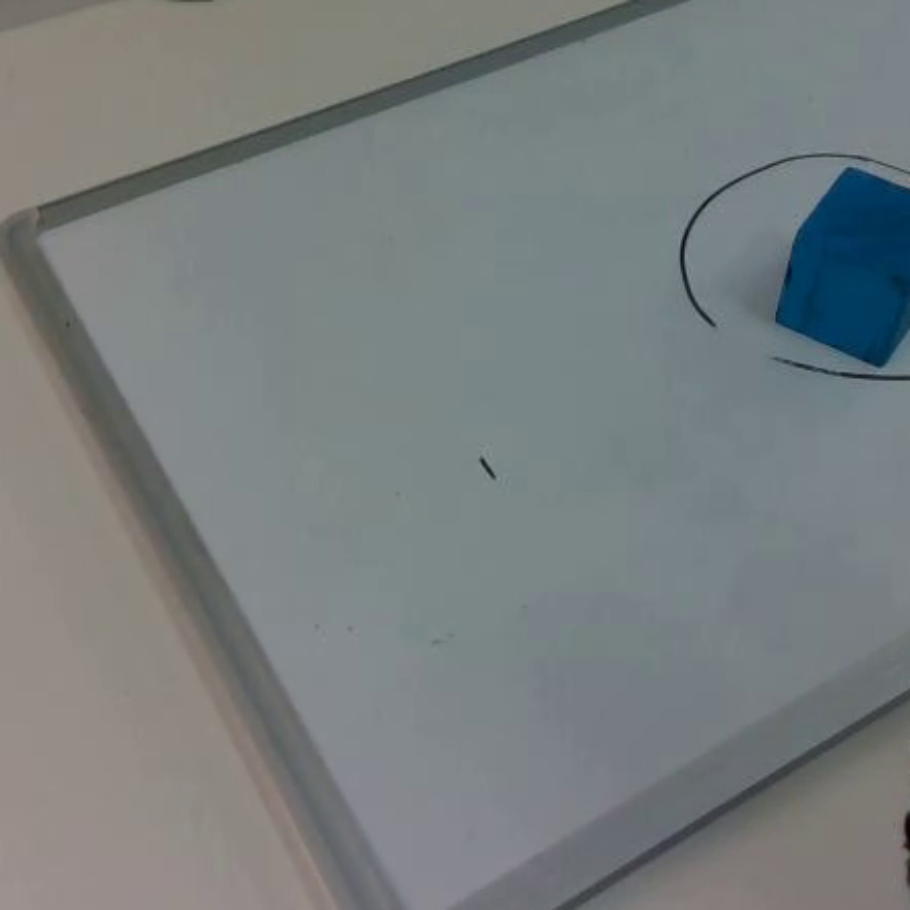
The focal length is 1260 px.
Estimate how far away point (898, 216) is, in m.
0.496
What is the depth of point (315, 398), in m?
0.510
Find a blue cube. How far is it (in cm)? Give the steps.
Location: (867, 265)
Endpoints: (829, 346), (896, 183)
Size in the image = √((896 - 829)² + (346 - 183)²) = 176 px
Physical size ≈ 6.8 cm
Depth = focal length · physical size / size in the image = 1260 · 6.8 / 176 = 48.7 cm
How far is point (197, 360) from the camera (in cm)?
52.5
